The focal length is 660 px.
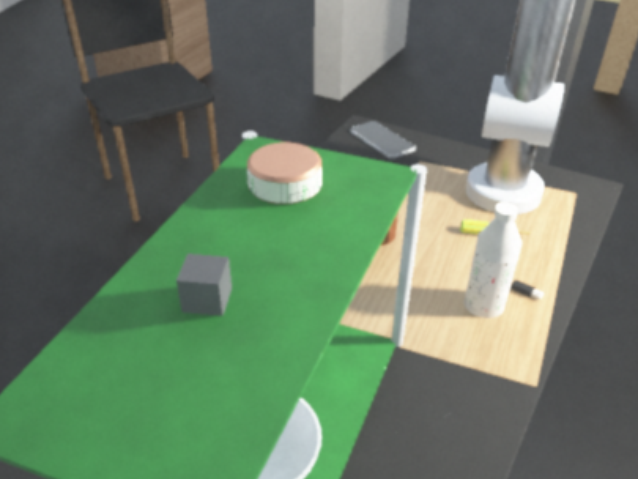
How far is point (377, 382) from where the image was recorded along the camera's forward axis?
3.036 ft

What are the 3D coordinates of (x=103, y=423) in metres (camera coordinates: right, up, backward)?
(-0.169, -0.144, -0.507)

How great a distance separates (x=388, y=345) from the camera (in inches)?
38.68

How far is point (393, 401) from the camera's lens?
0.91 m

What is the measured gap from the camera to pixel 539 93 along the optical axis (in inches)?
45.49

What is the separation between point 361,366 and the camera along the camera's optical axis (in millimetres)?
949

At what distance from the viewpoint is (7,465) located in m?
0.82

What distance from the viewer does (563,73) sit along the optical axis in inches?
95.23

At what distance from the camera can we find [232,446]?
49.1cm

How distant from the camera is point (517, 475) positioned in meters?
1.82
